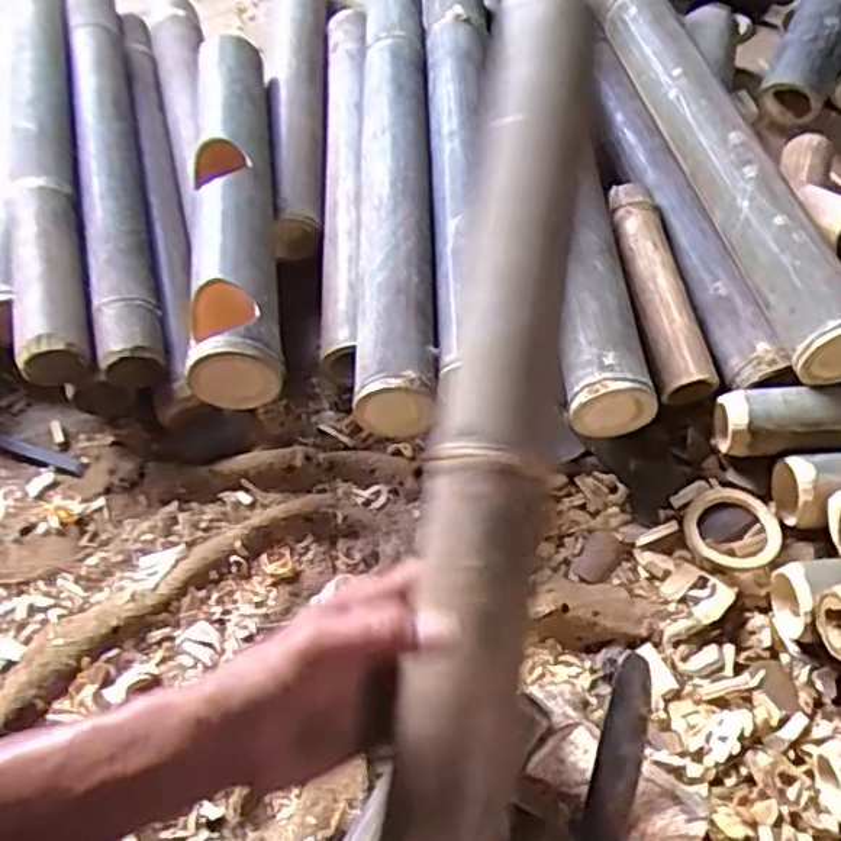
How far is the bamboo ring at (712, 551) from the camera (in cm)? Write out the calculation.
Endpoints: (682, 530), (781, 530)
True span: about 8.6 cm
Span in pixels = 781 - 682 = 99 px
Focal length: about 820 px
Depth = focal length * true span / span in pixels = 820 * 8.6 / 99 = 71.2 cm
